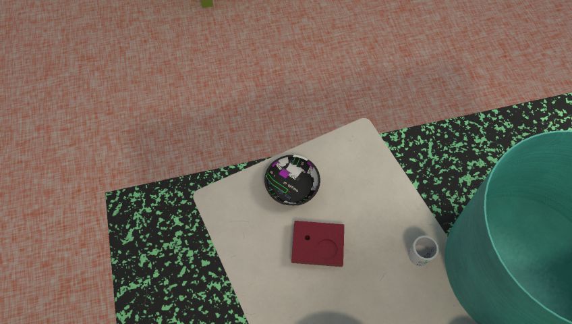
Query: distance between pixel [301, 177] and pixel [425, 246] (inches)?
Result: 8.0 in
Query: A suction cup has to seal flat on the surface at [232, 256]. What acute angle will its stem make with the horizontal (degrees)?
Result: 90 degrees
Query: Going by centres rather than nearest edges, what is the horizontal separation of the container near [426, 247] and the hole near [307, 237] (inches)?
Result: 6.3 in
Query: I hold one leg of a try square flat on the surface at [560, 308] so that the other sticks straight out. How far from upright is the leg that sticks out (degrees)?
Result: 0 degrees
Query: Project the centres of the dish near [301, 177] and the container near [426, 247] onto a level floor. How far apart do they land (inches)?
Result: 8.2 in
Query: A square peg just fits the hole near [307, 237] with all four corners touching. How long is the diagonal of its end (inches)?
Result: 0.3 in
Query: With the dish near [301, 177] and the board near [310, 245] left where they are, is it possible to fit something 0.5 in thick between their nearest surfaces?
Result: yes
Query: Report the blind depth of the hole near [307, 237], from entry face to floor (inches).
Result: 0.4 in
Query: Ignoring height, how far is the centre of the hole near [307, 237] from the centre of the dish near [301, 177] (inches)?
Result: 3.6 in
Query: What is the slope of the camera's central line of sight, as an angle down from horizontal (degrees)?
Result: 63 degrees
